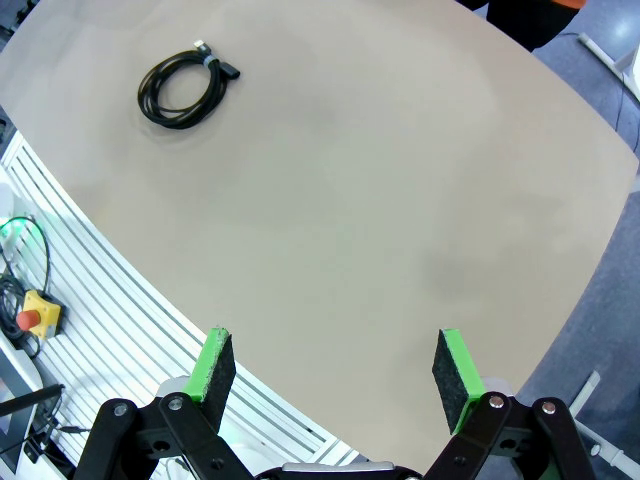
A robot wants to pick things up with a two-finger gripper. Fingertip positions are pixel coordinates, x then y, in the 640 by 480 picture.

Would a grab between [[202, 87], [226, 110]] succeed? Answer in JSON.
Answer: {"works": true}

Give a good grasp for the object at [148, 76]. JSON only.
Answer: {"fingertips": [[145, 126], [170, 102]]}

